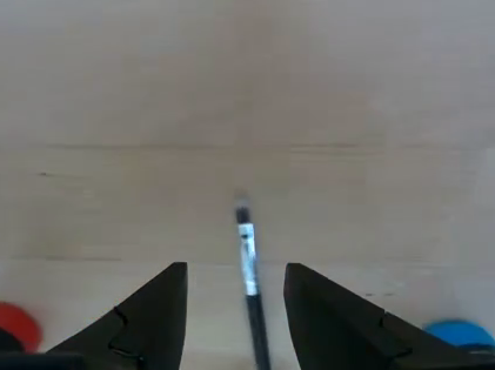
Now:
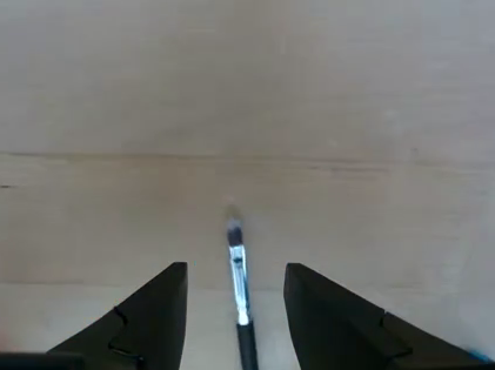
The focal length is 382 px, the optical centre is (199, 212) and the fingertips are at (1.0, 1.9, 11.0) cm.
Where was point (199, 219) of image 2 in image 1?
[210, 200]
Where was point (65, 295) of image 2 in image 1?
[96, 271]
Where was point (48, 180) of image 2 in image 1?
[81, 168]
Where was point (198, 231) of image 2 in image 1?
[210, 212]
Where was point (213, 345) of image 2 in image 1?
[224, 316]
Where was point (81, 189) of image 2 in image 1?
[109, 176]
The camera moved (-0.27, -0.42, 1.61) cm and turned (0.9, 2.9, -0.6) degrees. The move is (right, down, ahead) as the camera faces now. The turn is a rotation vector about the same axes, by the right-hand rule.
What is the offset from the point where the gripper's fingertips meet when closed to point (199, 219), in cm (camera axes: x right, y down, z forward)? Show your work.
Same point in image 1: (210, 200)
Lens distortion: small
With the camera's turn undone = (210, 200) rotated by (-0.9, -2.9, 0.6) degrees = (191, 206)
Disparity in y = 206 - 219 = -13 px
Pixels from centre = 206 - 212 = -6 px
Depth = (focal length × move down - pixels from centre × move ahead) / disparity = (382 × (-0.42) - (-6) × 1.61) / (-13) = (-160.44 - (-9.66)) / (-13) = -150.78 / (-13) = 11.6 cm
Right of the camera = (x - centre x) × depth / focal length = (199 - 199) × 11.6 / 382 = 0.0 cm
Down from the camera = (y - centre y) × depth / focal length = (219 - 212) × 11.6 / 382 = 0.2 cm
Offset = (right, down, depth) - fingertips = (0.0, 0.2, 11.6) - (1.0, 1.9, 11.0) = (-1.0, -1.7, 0.6) cm
Is that point where the fingertips would close? maybe
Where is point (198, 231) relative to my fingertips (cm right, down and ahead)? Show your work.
Same point in image 1: (210, 212)
Lens distortion: small
With the camera's turn undone = (210, 212) rotated by (-0.9, -2.9, 0.6) degrees = (191, 218)
Disparity in y = 218 - 231 = -13 px
Pixels from centre = 218 - 212 = 6 px
Depth = (focal length × move down - pixels from centre × move ahead) / disparity = (382 × (-0.42) - 6 × 1.61) / (-13) = (-160.44 - 9.66) / (-13) = -170.1 / (-13) = 13.1 cm
Right of the camera = (x - centre x) × depth / focal length = (198 - 199) × 13.1 / 382 = 0.0 cm
Down from the camera = (y - centre y) × depth / focal length = (231 - 212) × 13.1 / 382 = 0.7 cm
Offset = (right, down, depth) - fingertips = (0.0, 0.7, 13.1) - (1.0, 1.9, 11.0) = (-1.0, -1.2, 2.1) cm
Is that point where the fingertips would close? no
